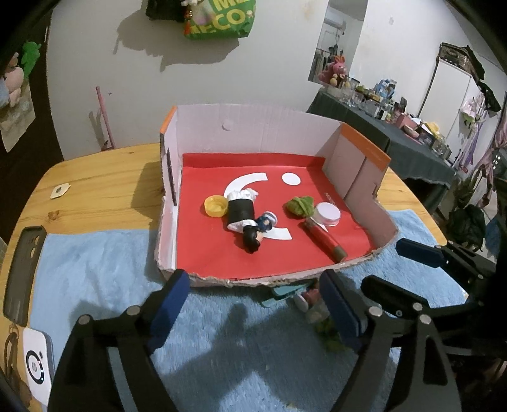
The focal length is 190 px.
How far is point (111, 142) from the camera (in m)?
0.932
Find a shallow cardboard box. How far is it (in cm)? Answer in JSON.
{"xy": [253, 133], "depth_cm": 28.6}
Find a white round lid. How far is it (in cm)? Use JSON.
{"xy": [328, 214], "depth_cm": 25.6}
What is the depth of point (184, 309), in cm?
16.1
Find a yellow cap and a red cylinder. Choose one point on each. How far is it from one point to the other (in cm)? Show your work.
Yellow cap: pixel (216, 205), depth ~ 24.4 cm
Red cylinder: pixel (323, 237), depth ~ 22.6 cm
Offset across the image ~ 13.9 cm
Depth offset = 24.4 - 22.6 = 1.8 cm
Total distance = sqrt(offset across the image**2 + depth offset**2) = sqrt(13.9**2 + 1.8**2) = 14.0 cm
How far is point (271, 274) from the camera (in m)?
0.195
